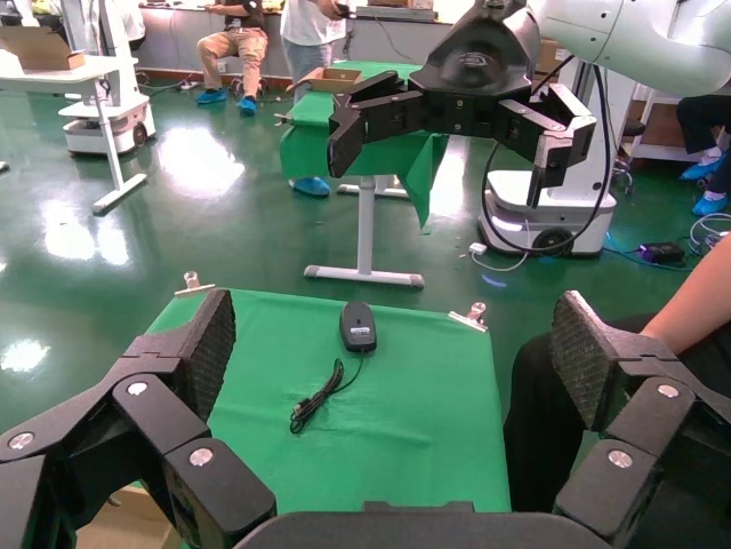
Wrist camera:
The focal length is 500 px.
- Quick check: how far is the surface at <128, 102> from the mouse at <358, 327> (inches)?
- 145.0 inches.
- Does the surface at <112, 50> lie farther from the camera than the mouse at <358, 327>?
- Yes.
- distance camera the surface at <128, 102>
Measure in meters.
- 3.746 meters.
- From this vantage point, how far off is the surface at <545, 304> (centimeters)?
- 234.2 centimeters.
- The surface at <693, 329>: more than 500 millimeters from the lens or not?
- Yes.
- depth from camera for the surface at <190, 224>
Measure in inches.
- 115.9 inches.
